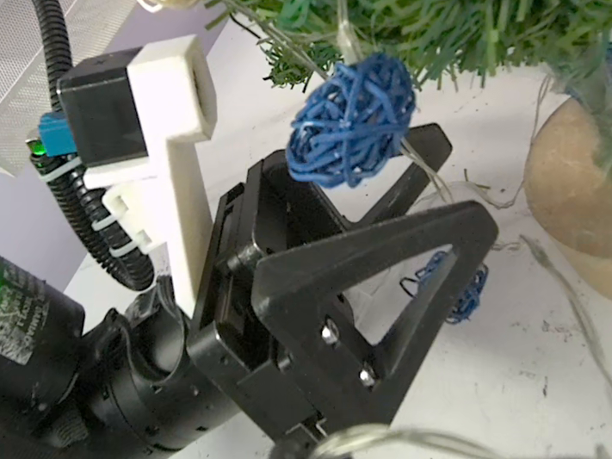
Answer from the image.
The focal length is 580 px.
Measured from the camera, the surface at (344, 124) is 15 centimetres away.
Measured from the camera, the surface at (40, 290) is 24 centimetres away.
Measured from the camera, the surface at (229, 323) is 21 centimetres away.
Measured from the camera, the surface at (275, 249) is 23 centimetres away.
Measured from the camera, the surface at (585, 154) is 27 centimetres away.
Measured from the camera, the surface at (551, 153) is 29 centimetres away.
